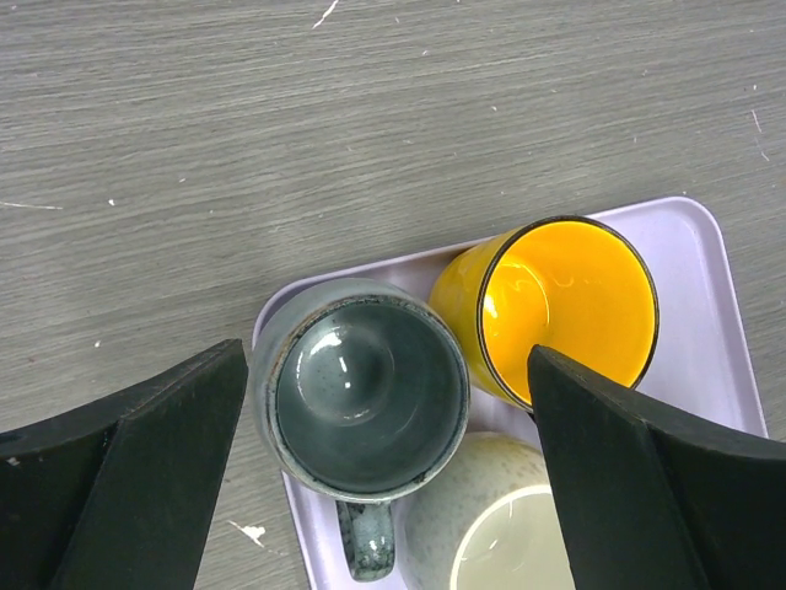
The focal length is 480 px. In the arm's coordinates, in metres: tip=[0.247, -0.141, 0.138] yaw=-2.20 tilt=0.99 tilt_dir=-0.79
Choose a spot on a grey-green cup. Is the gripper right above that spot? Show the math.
Grey-green cup: at (362, 393)
Going straight down, the gripper lands at: (339, 347)
Gap right in the picture: about 0.015 m
Gap up in the picture: about -0.025 m
Picture right, in the arm's axes = (cos(yaw), sin(yaw)) = (cos(-2.20), sin(-2.20)) = (-0.589, -0.808)
Picture up, in the arm's axes = (-sin(yaw), cos(yaw)) = (0.808, -0.589)
Move = gap right * picture right + gap up * picture up = 0.015 * (-0.589, -0.808) + (-0.025) * (0.808, -0.589) = (-0.029, 0.003) m
New position = tip + move = (0.247, -0.141) + (-0.029, 0.003) = (0.218, -0.138) m
Length of the move = sqrt((-0.029)^2 + 0.003^2) = 0.029 m
Lined up (within 0.02 m)? 0.029 >= 0.02, so no
